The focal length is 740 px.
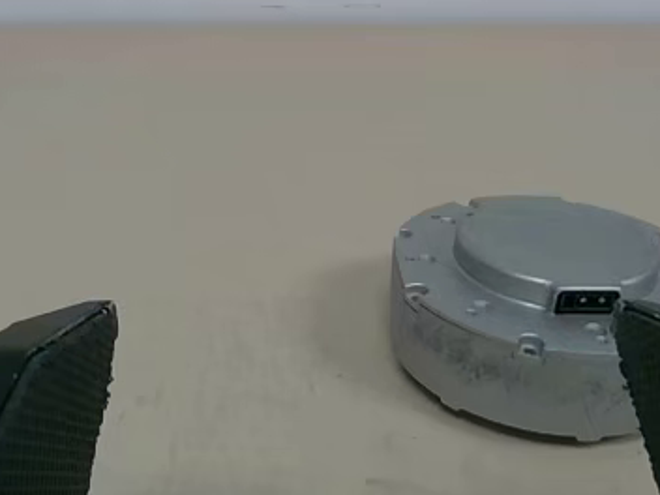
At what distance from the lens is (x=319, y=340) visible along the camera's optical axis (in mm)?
225

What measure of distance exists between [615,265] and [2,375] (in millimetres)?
158

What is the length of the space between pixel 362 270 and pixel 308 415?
0.077 metres

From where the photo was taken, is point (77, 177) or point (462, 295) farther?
point (77, 177)

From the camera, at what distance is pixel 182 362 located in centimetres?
21.3

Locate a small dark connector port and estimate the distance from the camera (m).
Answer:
(589, 306), 0.181 m

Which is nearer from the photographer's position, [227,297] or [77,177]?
[227,297]

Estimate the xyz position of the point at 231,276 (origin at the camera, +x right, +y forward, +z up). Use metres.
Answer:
(-0.034, 0.257, -0.010)

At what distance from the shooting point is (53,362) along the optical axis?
0.254 ft

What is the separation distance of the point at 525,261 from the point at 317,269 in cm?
9.0

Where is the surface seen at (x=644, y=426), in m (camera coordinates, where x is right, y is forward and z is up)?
(0.041, 0.096, -0.023)

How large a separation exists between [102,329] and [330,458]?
0.334 feet

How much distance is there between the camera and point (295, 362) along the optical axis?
0.215m

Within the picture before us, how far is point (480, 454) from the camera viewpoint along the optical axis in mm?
184

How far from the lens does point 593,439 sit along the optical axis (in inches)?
7.30

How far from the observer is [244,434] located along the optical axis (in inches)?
7.52

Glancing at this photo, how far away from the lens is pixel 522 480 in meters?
0.177

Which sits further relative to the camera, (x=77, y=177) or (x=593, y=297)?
(x=77, y=177)
